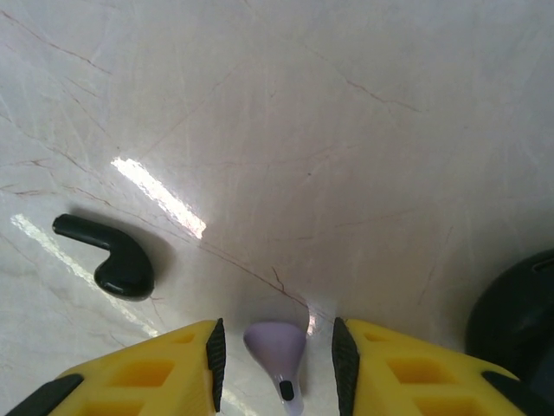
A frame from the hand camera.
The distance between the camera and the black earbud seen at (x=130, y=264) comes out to 9 cm.
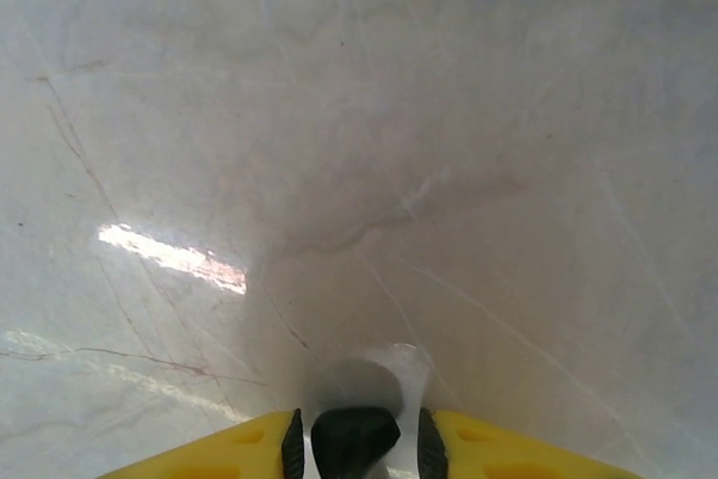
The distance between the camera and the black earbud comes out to 9 cm.
